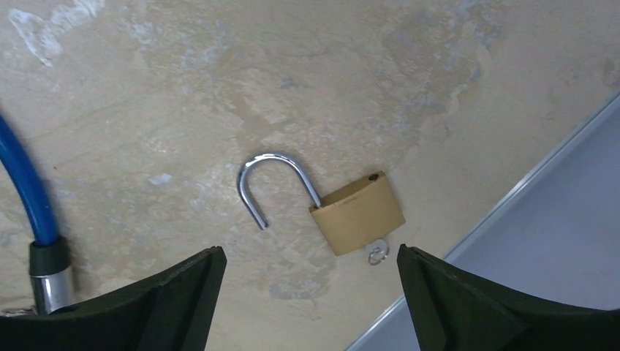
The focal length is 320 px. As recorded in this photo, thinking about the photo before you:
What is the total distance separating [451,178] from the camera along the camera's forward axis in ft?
0.91

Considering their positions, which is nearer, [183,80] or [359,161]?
[183,80]

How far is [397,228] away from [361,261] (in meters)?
0.05

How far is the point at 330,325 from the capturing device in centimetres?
32.4

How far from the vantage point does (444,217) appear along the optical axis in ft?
0.96

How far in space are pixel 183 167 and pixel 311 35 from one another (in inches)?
5.23

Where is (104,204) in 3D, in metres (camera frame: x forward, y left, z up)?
(0.240, 0.161, -0.019)

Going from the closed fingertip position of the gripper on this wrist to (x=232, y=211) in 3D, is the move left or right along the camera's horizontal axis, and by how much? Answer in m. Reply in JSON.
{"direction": "left", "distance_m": 0.065}

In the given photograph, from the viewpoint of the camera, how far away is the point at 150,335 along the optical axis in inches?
3.20

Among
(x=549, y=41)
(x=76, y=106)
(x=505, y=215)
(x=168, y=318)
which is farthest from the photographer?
(x=505, y=215)

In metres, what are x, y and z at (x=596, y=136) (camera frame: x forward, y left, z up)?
(0.302, -0.271, 0.041)

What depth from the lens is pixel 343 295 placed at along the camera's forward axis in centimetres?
31.0

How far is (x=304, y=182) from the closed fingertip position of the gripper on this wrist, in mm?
105

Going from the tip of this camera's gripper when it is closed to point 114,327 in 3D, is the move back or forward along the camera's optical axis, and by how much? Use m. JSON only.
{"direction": "back", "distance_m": 0.080}

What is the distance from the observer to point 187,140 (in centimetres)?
23.0

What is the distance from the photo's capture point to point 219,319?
300 millimetres

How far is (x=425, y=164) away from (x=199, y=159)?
0.596 ft

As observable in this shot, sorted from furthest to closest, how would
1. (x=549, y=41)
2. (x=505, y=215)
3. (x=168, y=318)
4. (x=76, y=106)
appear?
(x=505, y=215) > (x=549, y=41) > (x=76, y=106) > (x=168, y=318)

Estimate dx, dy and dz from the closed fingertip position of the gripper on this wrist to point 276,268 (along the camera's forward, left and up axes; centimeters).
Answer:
(14.0, 3.3, -4.5)

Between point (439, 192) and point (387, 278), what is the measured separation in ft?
0.32

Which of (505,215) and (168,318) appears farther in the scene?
(505,215)

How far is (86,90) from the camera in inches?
8.18

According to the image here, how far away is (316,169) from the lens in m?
0.25

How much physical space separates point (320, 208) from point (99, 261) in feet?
0.61

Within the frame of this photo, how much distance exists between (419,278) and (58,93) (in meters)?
0.24

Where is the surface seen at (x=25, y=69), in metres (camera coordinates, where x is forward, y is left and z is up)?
(0.198, 0.183, 0.069)

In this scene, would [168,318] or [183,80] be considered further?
[183,80]
